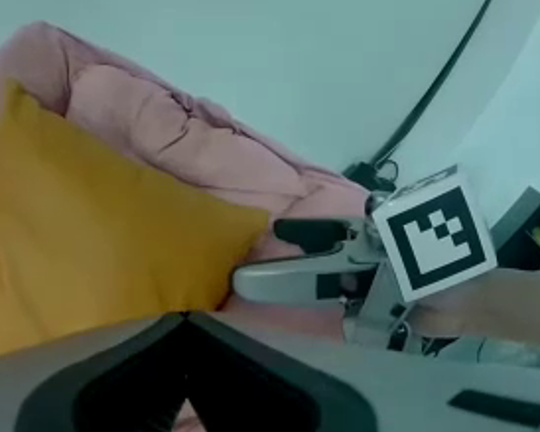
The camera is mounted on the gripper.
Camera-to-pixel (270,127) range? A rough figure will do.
1082 millimetres
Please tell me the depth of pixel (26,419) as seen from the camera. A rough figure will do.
43 millimetres
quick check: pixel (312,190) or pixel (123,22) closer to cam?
Pixel (312,190)
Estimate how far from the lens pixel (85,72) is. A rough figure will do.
348 millimetres
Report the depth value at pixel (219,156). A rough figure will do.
390 millimetres
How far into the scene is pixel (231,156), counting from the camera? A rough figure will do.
397 millimetres
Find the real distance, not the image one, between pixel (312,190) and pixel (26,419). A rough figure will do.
416 millimetres
